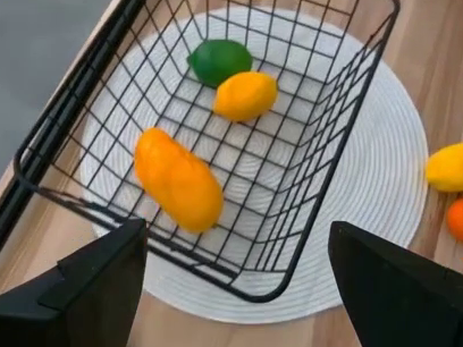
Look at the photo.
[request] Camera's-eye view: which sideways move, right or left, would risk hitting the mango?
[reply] left
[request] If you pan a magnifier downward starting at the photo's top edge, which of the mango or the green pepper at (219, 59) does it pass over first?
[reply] the green pepper
